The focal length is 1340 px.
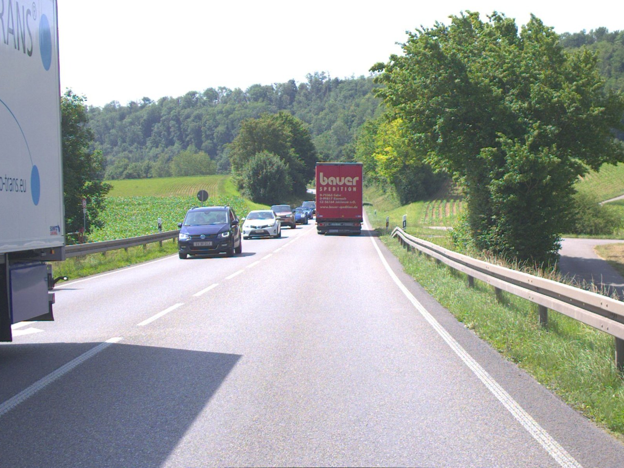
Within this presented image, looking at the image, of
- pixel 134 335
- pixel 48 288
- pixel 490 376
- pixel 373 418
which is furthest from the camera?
pixel 134 335

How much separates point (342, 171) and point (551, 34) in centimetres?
2683

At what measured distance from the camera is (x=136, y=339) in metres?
15.4

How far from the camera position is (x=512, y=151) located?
4563cm

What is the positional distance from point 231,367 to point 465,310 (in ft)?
25.0

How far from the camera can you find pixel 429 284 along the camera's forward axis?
27.3 m

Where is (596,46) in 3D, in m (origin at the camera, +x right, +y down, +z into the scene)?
(9.80, -6.39, 45.88)

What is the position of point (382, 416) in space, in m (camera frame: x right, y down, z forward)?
(0.52, 1.34, 9.88)

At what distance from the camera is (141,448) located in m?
8.52

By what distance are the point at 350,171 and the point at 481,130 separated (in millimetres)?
23626

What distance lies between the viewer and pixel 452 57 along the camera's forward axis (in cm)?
4561

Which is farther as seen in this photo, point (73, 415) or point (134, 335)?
point (134, 335)

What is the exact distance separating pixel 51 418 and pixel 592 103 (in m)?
37.3

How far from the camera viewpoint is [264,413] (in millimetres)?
9977

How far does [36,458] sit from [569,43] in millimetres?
40438

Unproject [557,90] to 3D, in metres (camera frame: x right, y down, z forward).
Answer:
(8.22, -4.77, 44.60)

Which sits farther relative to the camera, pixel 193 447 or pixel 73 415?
pixel 73 415

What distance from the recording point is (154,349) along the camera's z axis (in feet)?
47.5

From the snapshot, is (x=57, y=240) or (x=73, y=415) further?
(x=57, y=240)

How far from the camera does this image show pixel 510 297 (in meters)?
19.2

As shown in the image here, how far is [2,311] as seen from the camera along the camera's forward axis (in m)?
12.6

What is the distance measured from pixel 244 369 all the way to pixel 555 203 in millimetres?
32910

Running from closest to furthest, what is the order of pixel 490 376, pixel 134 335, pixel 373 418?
1. pixel 373 418
2. pixel 490 376
3. pixel 134 335
